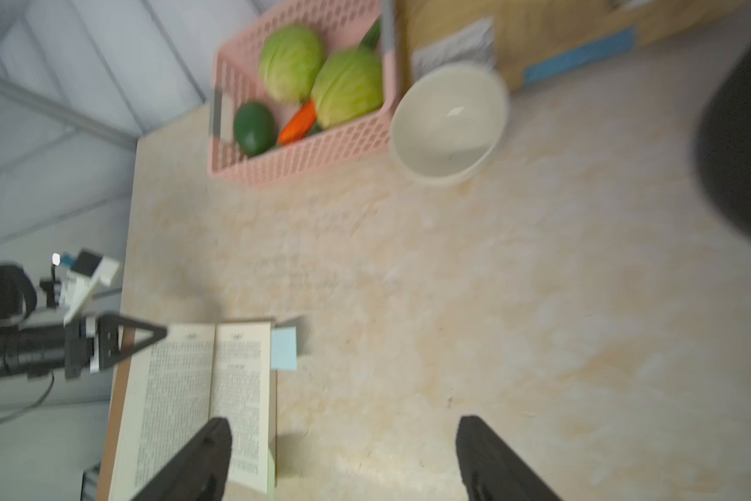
Give the sideways, vertical and forward/back distances from the fingertips to the white bowl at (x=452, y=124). Answer in m. Positive means right and up and forward. (0.113, 0.053, 0.289)
The blue sticky note, left of the hand or right of it? left
if the hand moves 0.4 m straight ahead, does it still fall short of the blue sticky note no
